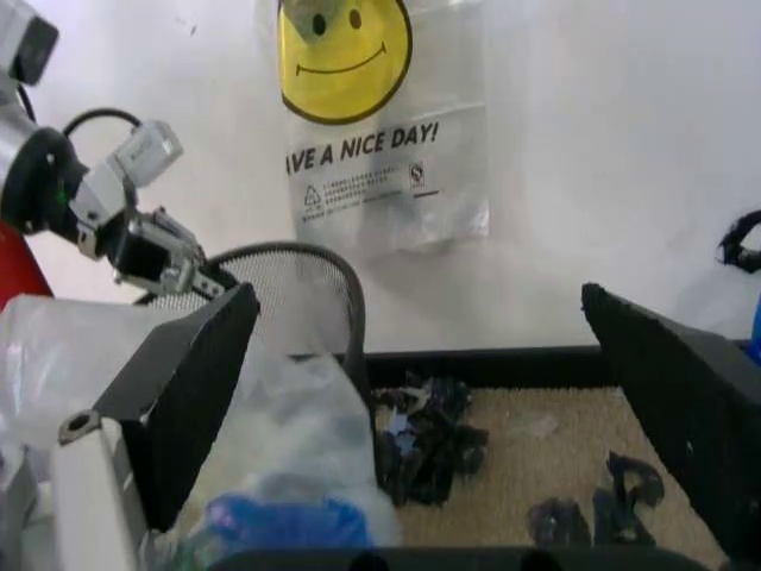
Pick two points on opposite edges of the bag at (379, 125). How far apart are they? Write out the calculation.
True size: about 22.0 cm
Edges: (286, 128), (484, 123)
Apparent size = sqrt((484 - 286)^2 + (128 - 123)^2) = 198 px
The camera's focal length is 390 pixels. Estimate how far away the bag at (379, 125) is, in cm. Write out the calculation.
Distance from the camera = focal length * true size / apparent size = 390 * 22.0 / 198 = 43.3 cm
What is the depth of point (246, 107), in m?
0.529
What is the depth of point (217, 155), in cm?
57.0
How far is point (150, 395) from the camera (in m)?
0.072
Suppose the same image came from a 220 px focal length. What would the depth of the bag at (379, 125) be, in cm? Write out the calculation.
Distance from the camera = focal length * true size / apparent size = 220 * 22.0 / 198 = 24.4 cm
